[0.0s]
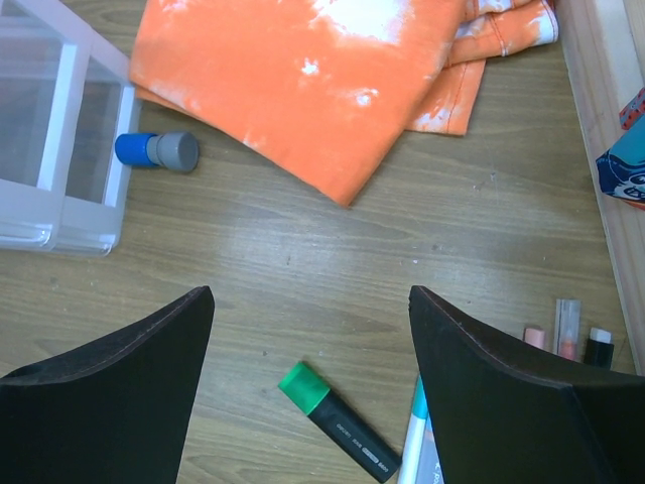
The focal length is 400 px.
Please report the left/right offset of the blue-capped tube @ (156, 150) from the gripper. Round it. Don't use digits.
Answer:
left thirteen centimetres
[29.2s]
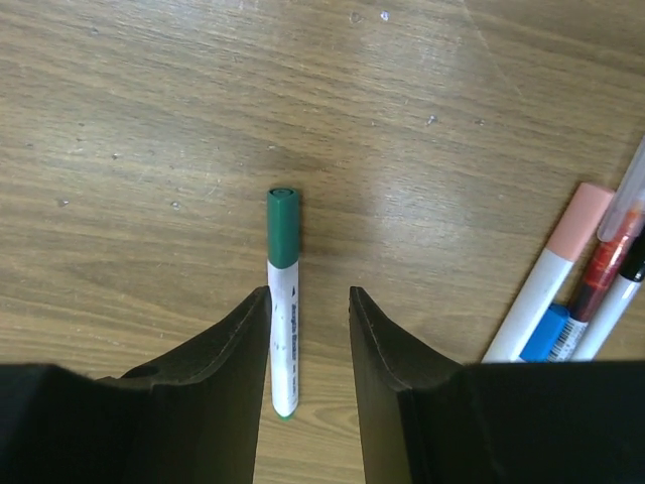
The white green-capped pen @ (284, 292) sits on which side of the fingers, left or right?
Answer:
left
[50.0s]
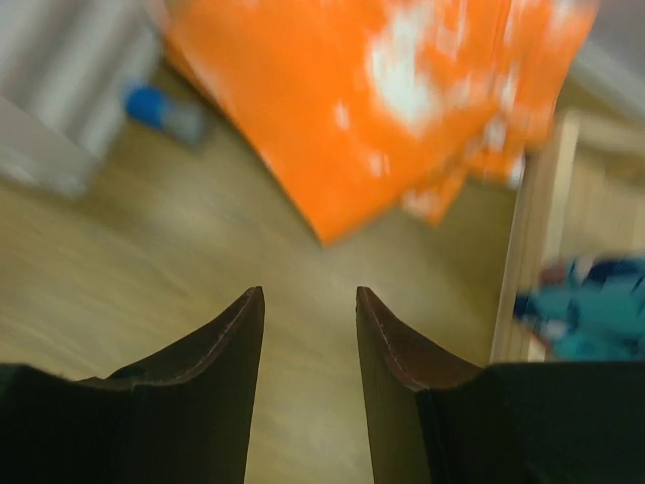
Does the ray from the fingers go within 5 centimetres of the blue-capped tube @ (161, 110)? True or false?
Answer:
false
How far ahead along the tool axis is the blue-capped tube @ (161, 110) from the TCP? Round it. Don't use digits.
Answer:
twenty centimetres
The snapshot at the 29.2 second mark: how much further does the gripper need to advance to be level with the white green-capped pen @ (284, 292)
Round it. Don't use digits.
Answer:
one centimetre
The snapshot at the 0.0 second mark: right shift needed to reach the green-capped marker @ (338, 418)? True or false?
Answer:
true
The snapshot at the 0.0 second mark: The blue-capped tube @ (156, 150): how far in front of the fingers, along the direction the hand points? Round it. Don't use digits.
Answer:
nineteen centimetres
